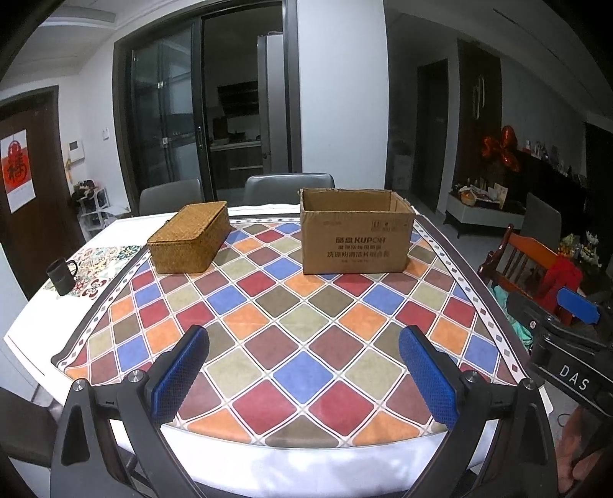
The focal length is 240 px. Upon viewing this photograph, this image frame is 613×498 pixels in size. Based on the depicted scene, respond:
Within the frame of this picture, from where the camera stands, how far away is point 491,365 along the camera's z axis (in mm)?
275

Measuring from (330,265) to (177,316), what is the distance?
33.3cm

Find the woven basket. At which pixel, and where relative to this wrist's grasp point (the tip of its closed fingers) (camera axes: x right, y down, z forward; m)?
(190, 238), offset (-0.254, -0.085, 0.354)

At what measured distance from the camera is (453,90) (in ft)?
5.577

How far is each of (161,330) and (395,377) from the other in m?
0.413

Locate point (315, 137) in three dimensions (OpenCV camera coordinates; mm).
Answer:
(81, -809, 1397)

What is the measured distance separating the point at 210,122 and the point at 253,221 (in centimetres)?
352.6

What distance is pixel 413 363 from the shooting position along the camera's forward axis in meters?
0.093

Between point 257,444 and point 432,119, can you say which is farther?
point 432,119

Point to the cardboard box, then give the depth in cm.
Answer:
(354, 238), 45.5 cm

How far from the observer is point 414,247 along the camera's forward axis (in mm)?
597

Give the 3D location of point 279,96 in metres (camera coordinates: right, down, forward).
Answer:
(-0.167, -1.143, 1.347)

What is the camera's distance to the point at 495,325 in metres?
0.343

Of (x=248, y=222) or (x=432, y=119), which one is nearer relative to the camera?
(x=248, y=222)

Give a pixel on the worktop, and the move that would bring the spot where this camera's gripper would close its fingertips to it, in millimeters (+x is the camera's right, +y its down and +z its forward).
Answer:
(303, 330), offset (0, 82, 254)

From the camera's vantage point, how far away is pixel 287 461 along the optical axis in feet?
0.665

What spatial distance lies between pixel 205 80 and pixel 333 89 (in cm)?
278.4

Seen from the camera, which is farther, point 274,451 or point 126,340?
point 126,340

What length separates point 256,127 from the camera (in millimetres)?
3244

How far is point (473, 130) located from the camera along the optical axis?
1.773 meters
